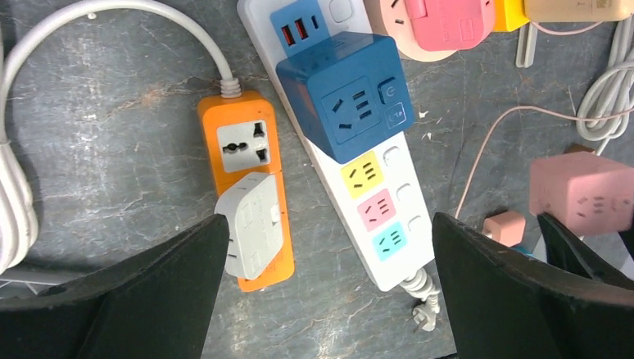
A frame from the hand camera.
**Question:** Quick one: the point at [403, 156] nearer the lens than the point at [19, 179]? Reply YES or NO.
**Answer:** NO

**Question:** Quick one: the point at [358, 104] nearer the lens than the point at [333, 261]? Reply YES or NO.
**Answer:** YES

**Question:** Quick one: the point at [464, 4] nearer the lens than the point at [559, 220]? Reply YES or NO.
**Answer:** YES

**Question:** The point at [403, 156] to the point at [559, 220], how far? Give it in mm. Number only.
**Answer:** 153

